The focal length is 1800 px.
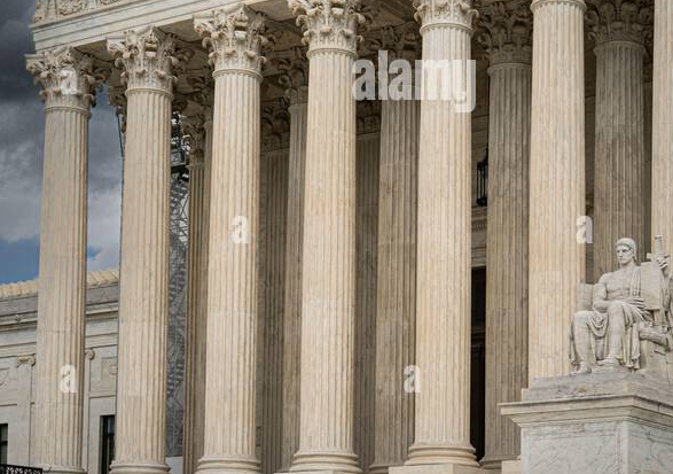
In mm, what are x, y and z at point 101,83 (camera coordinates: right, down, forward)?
(-5963, -3902, 45745)

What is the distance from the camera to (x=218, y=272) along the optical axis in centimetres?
4164

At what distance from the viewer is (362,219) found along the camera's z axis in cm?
4659

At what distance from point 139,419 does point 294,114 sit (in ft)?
30.2

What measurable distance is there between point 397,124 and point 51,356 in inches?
396

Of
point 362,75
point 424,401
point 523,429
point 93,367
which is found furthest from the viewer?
point 93,367

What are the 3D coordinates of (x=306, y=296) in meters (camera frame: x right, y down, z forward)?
(-0.66, 1.32, 40.05)

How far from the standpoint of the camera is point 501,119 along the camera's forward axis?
138ft

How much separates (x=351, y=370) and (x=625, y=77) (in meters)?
9.04

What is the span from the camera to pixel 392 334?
42900 millimetres

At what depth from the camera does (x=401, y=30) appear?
1742 inches

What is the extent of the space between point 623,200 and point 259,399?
1214 centimetres

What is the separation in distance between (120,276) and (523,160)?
9911mm

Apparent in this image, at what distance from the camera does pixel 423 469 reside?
36.7 m

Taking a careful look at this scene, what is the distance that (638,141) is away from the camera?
40034mm

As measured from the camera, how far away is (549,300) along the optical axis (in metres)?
35.5

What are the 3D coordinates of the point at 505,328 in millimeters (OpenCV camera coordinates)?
(3841, 2090, 40993)

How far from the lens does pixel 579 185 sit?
3616 cm

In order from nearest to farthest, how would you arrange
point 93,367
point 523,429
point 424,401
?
point 523,429 → point 424,401 → point 93,367

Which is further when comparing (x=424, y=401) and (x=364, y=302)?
(x=364, y=302)

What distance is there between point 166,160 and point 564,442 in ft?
63.2

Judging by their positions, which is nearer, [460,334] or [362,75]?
[460,334]

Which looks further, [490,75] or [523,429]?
[490,75]
